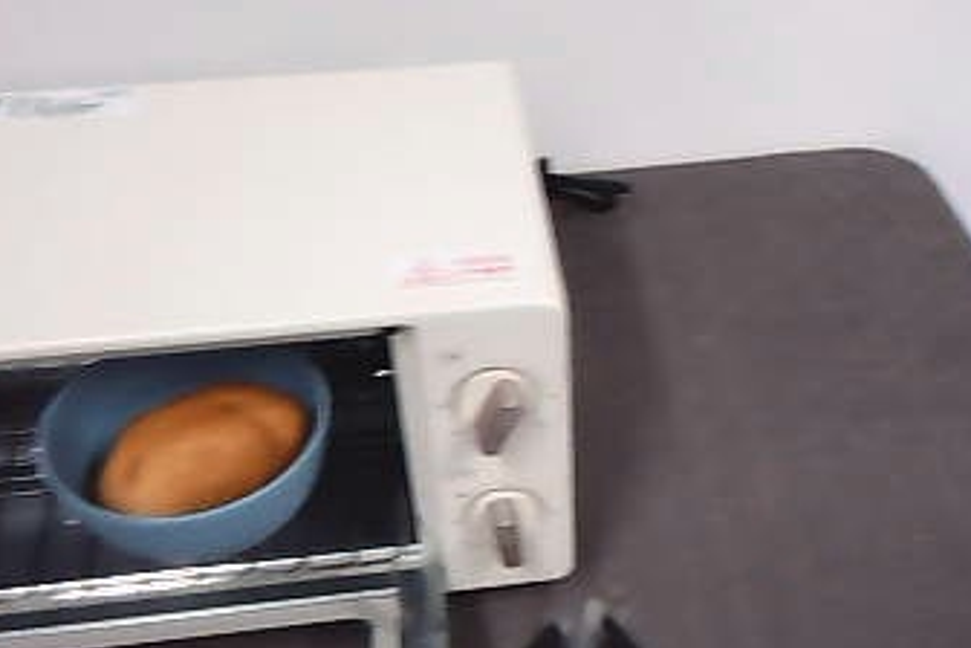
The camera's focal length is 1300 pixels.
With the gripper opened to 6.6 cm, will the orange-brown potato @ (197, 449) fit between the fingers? yes
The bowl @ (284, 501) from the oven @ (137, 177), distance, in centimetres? approximately 16.1 cm
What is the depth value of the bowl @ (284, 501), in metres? approximately 0.587 m
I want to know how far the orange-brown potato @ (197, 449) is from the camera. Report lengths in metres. approximately 0.571 m
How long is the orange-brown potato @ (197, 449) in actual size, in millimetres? approximately 100 mm
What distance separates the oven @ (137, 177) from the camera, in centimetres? approximately 59.1 cm
